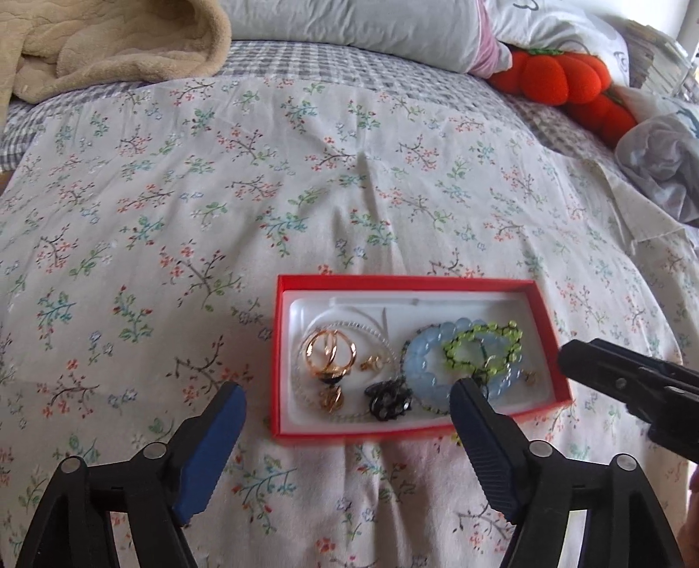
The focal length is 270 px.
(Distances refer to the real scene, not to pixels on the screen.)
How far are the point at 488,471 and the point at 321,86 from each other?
1.473 ft

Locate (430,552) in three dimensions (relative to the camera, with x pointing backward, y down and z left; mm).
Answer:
(-150, 162, -50)

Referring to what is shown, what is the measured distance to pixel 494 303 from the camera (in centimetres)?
21.1

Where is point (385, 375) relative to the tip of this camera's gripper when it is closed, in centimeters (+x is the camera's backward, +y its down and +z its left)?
(-5.4, 1.3, -2.1)

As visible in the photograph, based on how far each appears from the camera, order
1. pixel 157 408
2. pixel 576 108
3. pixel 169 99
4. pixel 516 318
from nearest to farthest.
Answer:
1. pixel 157 408
2. pixel 516 318
3. pixel 169 99
4. pixel 576 108

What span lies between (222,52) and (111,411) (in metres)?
0.470

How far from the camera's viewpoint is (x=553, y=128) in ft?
1.731

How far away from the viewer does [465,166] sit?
1.290 feet

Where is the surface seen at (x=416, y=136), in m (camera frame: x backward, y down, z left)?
(-0.384, -0.209, -0.087)

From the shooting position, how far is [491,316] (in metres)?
0.208

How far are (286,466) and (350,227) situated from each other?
20.0 cm

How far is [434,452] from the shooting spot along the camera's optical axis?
0.191m

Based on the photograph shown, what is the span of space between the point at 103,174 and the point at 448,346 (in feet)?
1.380

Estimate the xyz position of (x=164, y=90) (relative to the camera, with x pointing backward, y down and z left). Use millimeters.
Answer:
(-323, -282, 257)

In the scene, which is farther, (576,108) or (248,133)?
(576,108)

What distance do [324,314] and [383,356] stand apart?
4.4 cm

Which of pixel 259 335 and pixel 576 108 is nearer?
pixel 259 335

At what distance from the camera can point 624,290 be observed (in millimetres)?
308

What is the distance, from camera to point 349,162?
1.193 ft

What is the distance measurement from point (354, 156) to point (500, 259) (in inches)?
8.32

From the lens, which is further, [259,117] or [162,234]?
[259,117]

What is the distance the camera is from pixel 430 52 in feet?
1.735

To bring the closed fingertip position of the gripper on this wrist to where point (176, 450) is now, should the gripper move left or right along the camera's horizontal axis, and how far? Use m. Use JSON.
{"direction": "left", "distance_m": 0.044}

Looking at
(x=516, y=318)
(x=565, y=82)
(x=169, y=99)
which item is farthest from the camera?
(x=565, y=82)

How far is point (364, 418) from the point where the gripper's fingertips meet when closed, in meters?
0.051

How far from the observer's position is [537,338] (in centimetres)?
19.8

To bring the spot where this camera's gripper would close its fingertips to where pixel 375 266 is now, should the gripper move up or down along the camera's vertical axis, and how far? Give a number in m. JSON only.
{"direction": "up", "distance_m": 0.058}
